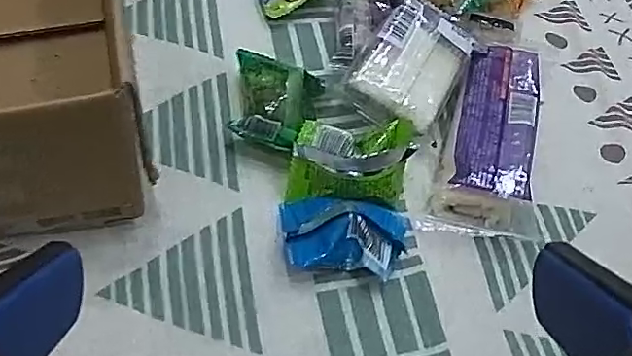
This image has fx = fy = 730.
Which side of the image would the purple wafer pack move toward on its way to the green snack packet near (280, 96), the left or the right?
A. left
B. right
A.
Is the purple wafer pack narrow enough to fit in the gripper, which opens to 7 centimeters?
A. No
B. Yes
B.
